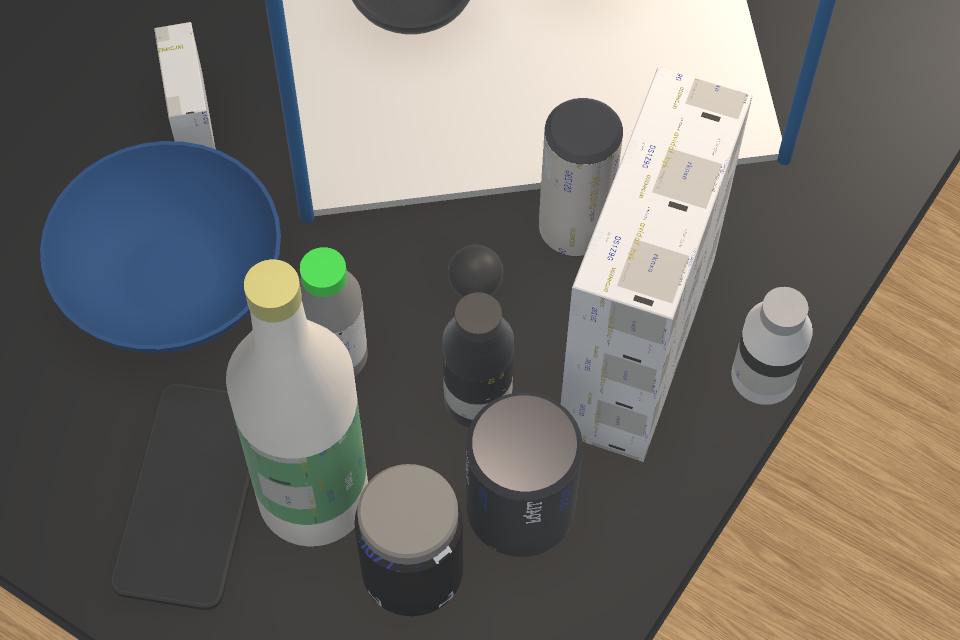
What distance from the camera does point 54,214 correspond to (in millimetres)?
1326

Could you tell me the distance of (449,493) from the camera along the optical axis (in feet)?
3.825

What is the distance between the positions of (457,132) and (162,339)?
272mm

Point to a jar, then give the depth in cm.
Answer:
(410, 540), 115.1 cm

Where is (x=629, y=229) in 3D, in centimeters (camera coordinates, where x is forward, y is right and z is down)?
(113.3, 9.0, -5.5)

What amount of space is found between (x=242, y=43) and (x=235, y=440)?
340 millimetres

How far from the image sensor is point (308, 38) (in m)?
1.449

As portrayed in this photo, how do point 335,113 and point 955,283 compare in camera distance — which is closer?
point 335,113

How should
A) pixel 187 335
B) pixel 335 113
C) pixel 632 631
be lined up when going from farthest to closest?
1. pixel 335 113
2. pixel 187 335
3. pixel 632 631

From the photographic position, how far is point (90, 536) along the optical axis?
1269mm

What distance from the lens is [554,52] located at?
1.443m

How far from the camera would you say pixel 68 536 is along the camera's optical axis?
1.269m

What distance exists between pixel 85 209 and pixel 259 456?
0.302 meters

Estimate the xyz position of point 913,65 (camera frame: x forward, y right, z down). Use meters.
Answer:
(1.449, 0.335, -0.196)

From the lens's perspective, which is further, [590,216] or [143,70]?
[143,70]

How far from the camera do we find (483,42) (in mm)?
1447

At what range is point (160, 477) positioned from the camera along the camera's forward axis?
128.0 cm

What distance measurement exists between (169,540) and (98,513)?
56 millimetres

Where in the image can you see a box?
(650, 260)
